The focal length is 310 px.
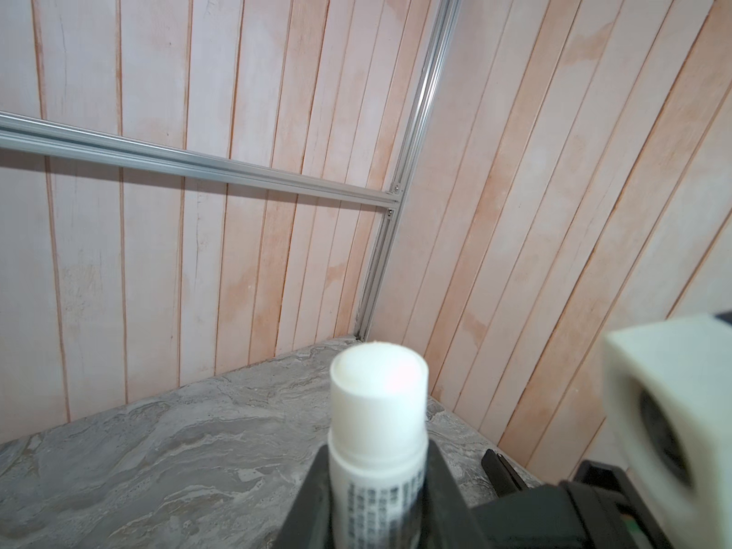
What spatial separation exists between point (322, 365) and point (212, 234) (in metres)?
0.361

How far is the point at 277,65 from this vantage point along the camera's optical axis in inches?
20.59

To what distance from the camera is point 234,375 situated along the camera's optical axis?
2.049 feet

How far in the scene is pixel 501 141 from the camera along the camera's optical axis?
26.07 inches

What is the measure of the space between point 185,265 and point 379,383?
55.1cm

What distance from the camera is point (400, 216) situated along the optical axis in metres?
0.832

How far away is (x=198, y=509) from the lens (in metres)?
0.396

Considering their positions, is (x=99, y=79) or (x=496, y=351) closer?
(x=99, y=79)

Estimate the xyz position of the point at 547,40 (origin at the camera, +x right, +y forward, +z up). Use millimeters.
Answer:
(354, 597, 425)

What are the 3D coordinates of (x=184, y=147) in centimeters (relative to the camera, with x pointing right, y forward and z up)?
(-26.6, 46.8, 17.5)

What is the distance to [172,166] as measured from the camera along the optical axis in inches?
17.11

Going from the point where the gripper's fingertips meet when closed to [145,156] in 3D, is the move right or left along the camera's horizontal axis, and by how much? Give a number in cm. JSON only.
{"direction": "left", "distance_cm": 28.9}

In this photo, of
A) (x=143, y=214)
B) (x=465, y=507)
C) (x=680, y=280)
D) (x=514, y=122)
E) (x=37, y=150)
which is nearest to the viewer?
(x=465, y=507)

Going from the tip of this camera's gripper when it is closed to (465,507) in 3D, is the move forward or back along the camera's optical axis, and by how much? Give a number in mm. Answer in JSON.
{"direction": "back", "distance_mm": 27}

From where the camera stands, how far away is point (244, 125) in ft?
1.702

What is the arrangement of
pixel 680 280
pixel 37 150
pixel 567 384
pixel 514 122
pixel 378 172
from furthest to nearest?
pixel 378 172, pixel 514 122, pixel 567 384, pixel 680 280, pixel 37 150

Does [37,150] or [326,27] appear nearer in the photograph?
[37,150]

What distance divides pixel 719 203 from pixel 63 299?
0.965m

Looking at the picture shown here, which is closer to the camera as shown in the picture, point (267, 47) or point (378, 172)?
point (267, 47)

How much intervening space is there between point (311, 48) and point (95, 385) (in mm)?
622

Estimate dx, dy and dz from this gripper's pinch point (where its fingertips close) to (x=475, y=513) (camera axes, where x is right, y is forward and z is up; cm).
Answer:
(3.7, 1.3, -2.6)

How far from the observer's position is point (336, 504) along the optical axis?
7.4cm

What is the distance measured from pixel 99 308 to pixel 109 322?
26 mm

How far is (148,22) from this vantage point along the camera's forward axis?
1.309ft

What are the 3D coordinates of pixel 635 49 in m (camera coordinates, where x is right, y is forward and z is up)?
(0.459, 0.516, 0.357)

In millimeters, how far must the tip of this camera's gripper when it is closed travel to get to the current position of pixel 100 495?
487

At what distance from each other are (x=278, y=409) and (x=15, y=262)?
0.407m
